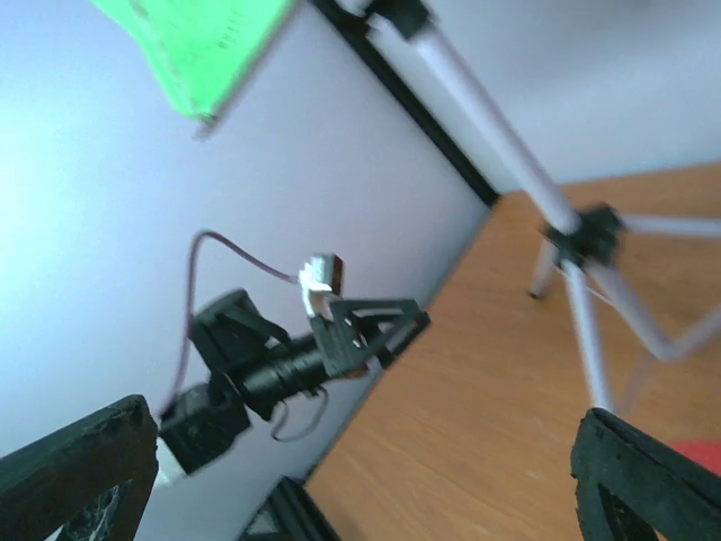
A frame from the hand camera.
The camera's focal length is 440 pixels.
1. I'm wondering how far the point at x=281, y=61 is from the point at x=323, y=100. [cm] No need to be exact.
My estimate is 10 centimetres.
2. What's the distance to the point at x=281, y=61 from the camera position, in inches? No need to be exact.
I'd estimate 31 inches.
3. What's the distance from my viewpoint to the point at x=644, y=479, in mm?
It's 71 millimetres away.
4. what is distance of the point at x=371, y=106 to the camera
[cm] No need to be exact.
Looks like 88 centimetres.
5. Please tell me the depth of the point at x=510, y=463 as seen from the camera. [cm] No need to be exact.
Maybe 52 centimetres.
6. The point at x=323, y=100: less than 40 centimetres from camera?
nope
